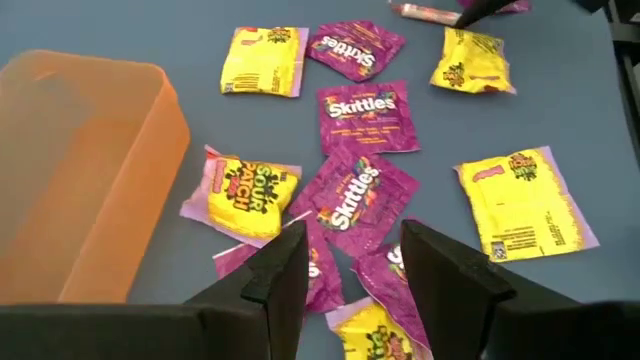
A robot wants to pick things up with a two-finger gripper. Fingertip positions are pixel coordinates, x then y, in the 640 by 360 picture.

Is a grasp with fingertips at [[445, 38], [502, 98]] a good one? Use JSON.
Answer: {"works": false, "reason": "too_narrow"}

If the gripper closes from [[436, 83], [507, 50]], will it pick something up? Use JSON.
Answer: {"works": false, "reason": "finger_hits_object"}

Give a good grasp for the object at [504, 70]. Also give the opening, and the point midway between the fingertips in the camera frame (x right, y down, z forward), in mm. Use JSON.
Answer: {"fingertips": [[431, 49], [517, 84]], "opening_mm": 85, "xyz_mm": [142, -110, 302]}

